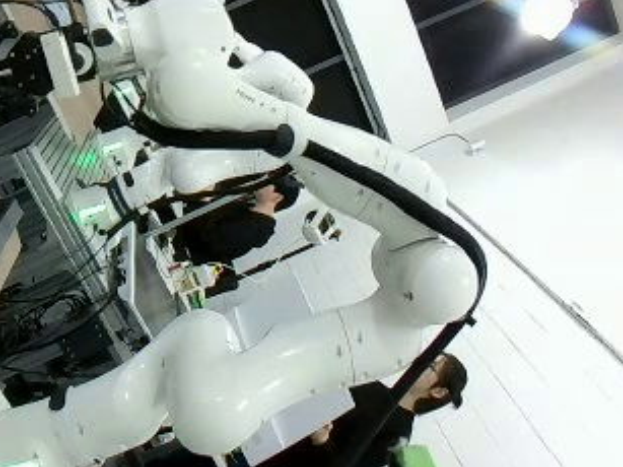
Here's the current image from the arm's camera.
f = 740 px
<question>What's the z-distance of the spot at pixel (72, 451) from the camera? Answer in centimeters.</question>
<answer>93 centimeters</answer>
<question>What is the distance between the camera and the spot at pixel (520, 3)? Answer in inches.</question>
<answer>197 inches</answer>
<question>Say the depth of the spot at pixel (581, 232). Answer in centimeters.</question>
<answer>371 centimeters</answer>
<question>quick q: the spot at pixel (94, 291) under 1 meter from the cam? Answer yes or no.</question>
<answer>No</answer>
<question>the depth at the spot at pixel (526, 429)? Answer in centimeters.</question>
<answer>282 centimeters</answer>
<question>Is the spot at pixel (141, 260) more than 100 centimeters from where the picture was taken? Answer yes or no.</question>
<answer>Yes</answer>
